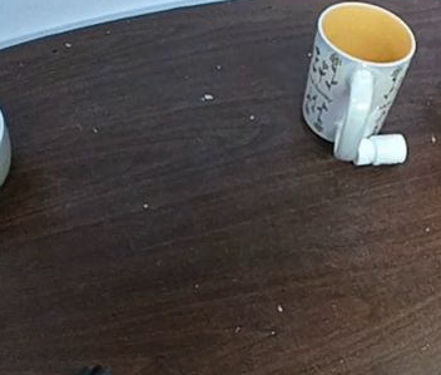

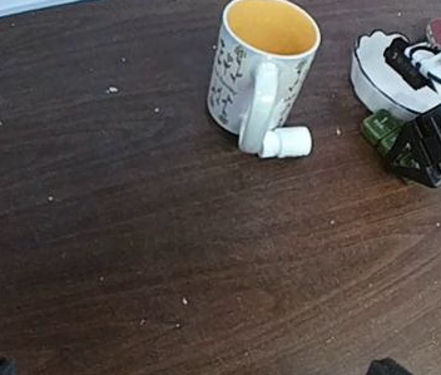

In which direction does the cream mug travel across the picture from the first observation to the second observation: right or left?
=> Left
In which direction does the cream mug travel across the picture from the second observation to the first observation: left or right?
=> Right
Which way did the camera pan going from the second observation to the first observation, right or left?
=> Left
